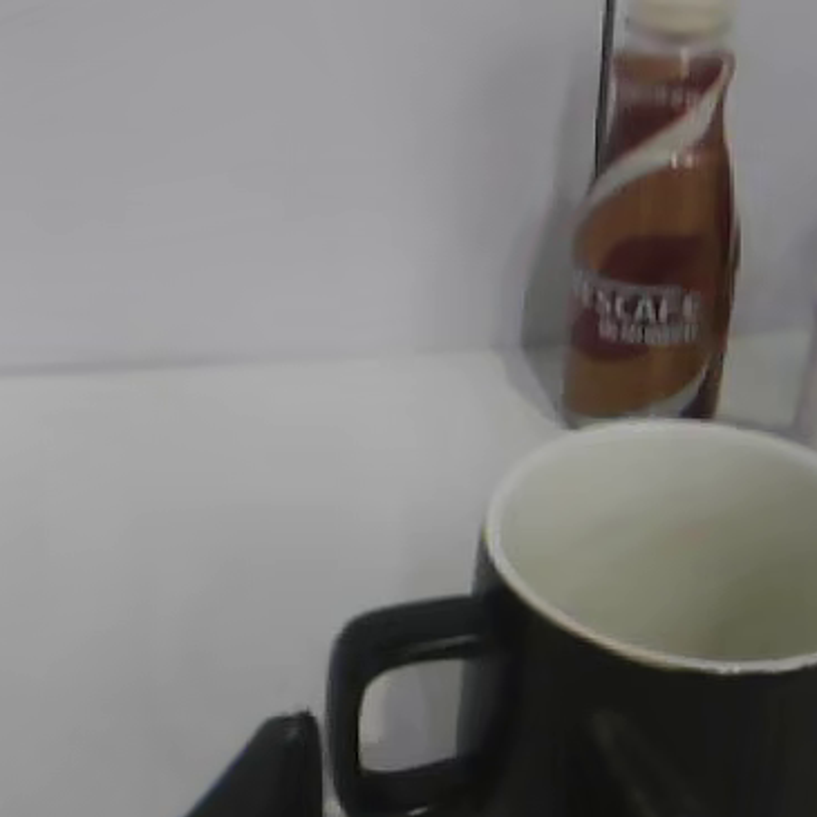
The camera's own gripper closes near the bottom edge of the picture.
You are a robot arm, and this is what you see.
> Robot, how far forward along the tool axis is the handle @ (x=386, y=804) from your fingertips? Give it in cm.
8.5 cm
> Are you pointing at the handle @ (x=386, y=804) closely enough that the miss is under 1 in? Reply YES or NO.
NO
